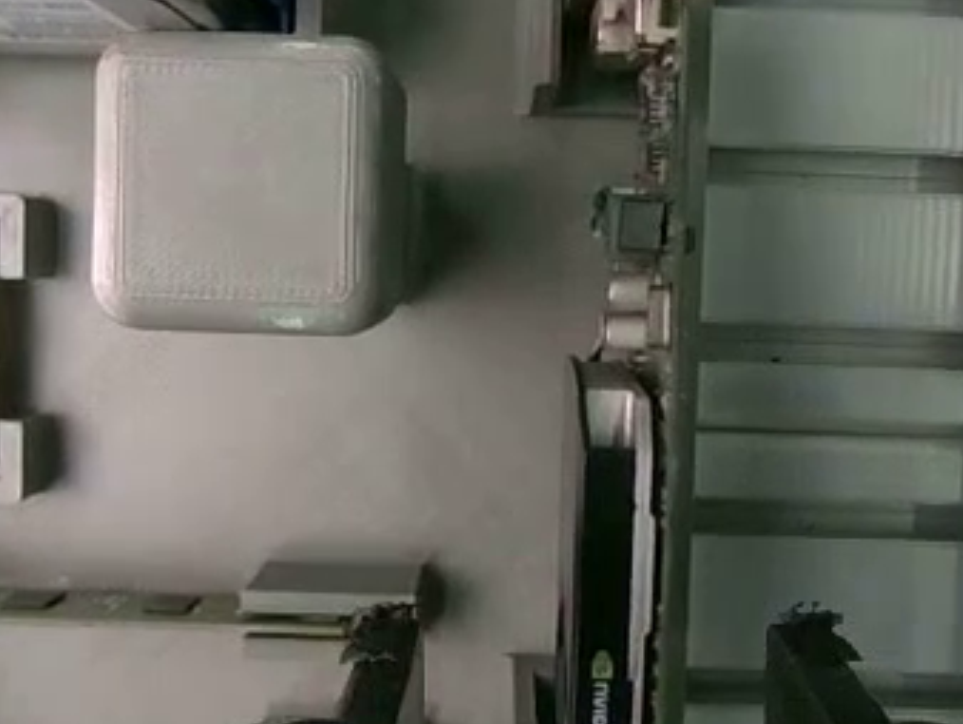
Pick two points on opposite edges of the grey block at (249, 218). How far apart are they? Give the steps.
Physical span ≈ 2.8 cm
Edges: (249, 35), (249, 332)
Span in pixels = 332 - 35 = 297 px
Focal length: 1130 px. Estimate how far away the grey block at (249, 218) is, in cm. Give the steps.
Depth = focal length * physical span / span in pixels = 1130 * 2.8 / 297 = 10.7 cm
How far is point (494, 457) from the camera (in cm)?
25.0
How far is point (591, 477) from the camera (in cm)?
17.8
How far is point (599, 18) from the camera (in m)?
0.193
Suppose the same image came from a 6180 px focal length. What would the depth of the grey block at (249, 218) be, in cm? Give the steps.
Depth = focal length * physical span / span in pixels = 6180 * 2.8 / 297 = 58.3 cm
